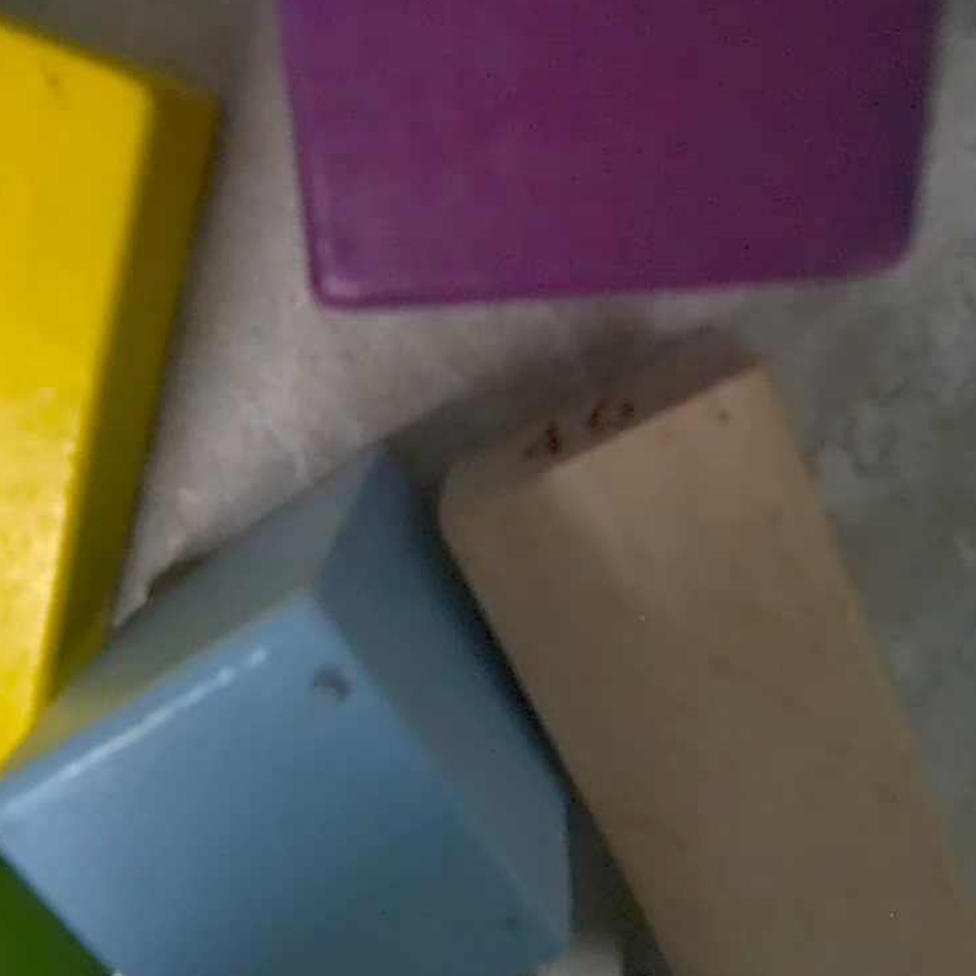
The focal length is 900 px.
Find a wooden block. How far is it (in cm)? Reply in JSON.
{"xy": [637, 527], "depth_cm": 6.3}
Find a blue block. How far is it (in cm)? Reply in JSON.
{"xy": [281, 799], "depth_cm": 5.7}
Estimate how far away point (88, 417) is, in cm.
6.6
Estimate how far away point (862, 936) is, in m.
0.074
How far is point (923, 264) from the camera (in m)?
0.069
